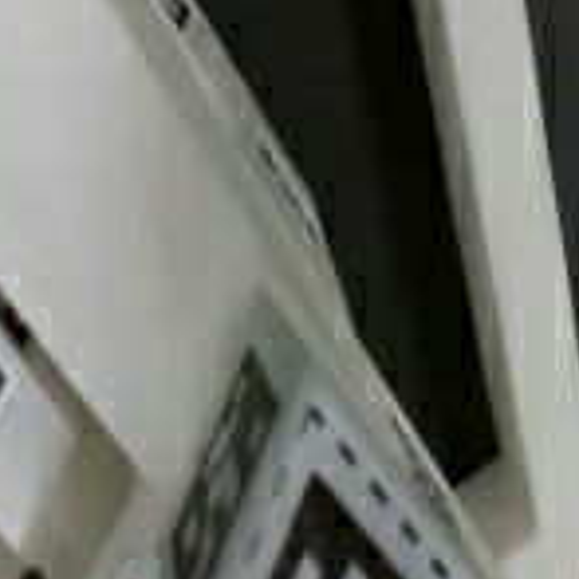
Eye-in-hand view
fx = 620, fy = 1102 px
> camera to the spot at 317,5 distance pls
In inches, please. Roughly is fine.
The spot at 317,5 sits about 8 in away.
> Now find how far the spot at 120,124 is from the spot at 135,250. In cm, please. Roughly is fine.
Close to 1 cm.
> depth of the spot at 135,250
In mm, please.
Somewhere near 101 mm.
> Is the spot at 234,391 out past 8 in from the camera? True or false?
False
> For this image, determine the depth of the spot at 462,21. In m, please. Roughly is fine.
Around 0.17 m.
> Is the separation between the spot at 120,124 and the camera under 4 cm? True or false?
False
